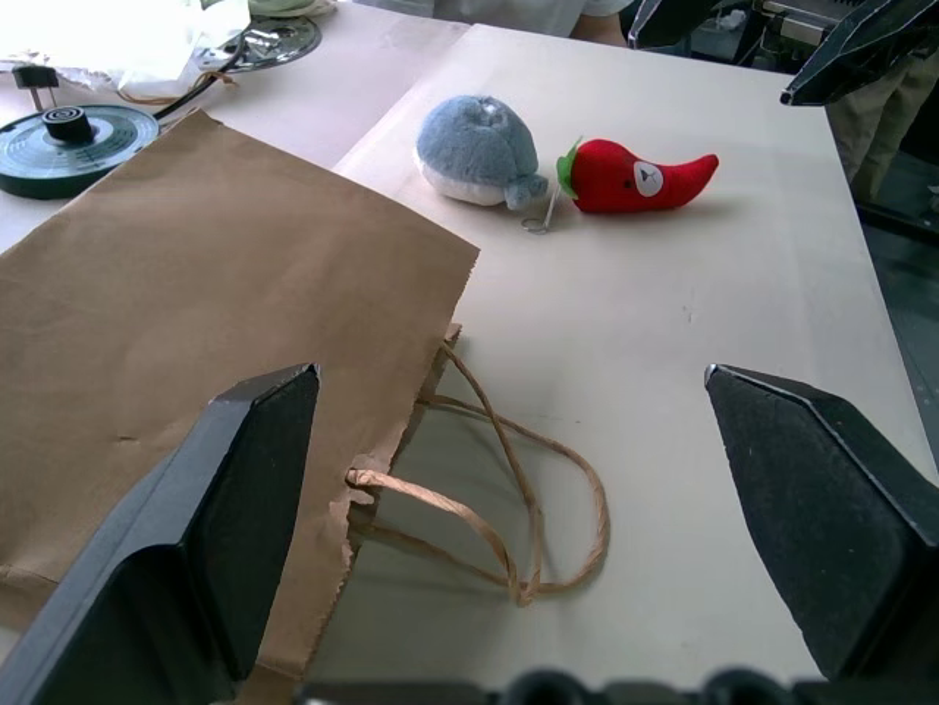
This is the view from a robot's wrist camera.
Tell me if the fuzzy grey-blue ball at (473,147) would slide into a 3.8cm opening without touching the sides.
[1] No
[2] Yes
1
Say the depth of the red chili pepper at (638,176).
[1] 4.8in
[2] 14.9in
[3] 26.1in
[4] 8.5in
2
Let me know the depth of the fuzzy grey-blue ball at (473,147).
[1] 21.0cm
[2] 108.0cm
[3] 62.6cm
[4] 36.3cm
4
